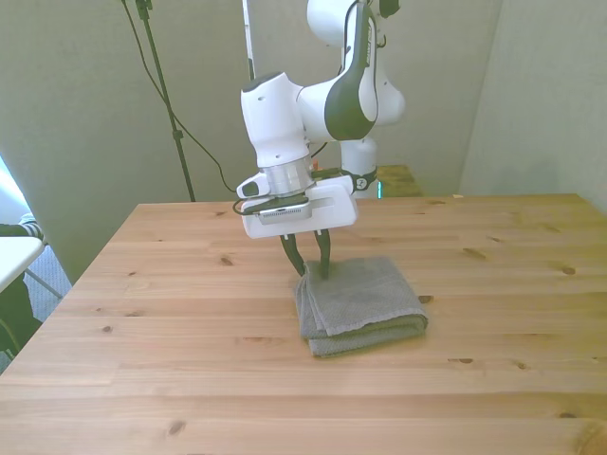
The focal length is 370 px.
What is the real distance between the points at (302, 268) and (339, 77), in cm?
33.3
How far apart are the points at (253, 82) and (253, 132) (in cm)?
7.0
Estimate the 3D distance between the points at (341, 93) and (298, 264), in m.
0.30
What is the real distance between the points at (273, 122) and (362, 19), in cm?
24.1
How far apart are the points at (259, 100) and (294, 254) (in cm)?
27.0
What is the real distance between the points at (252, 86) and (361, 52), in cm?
18.5
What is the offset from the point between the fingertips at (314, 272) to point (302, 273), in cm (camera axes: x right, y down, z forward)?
-2.3, 0.1, -0.3
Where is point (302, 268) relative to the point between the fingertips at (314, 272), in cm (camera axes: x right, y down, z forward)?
-2.3, -0.7, 0.1
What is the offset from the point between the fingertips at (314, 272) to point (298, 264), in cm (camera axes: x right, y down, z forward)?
-3.0, -1.5, -1.2
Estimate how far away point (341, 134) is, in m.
0.58
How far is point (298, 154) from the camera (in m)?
0.58
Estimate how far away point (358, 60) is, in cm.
58.1
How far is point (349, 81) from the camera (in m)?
0.56
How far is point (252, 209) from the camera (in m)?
0.64
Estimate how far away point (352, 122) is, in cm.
56.4
